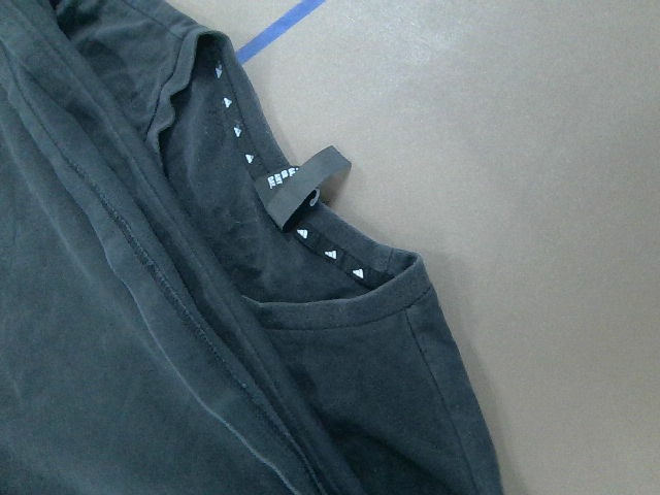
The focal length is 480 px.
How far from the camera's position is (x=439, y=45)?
259 millimetres

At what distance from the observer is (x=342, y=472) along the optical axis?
9.14 inches

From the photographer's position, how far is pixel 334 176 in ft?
0.879

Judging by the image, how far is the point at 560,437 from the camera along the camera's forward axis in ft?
0.721

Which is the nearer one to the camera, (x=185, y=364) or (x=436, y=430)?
(x=436, y=430)

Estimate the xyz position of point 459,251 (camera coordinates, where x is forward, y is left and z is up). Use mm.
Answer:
(243, -65, -3)

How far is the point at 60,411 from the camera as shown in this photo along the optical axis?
0.939ft

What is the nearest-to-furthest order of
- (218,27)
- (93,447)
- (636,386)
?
1. (636,386)
2. (93,447)
3. (218,27)

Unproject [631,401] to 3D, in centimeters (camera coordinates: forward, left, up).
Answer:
(21.3, -13.5, -7.0)

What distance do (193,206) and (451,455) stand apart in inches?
7.68

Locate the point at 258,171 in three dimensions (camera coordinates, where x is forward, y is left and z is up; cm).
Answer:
(27.6, 4.2, 4.3)

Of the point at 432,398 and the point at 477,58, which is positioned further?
the point at 477,58

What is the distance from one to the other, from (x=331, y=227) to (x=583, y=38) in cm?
15.9

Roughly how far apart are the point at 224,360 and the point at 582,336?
0.579 feet

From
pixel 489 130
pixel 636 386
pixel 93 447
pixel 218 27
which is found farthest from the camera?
pixel 218 27

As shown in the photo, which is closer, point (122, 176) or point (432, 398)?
point (432, 398)

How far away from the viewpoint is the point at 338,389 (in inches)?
9.63

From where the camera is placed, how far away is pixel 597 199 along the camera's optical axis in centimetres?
22.8

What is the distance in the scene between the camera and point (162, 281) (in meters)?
0.265

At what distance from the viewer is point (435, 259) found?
9.68 inches

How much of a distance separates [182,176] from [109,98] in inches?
3.01

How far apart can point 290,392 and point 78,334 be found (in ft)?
0.478

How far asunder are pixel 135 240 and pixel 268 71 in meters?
0.127
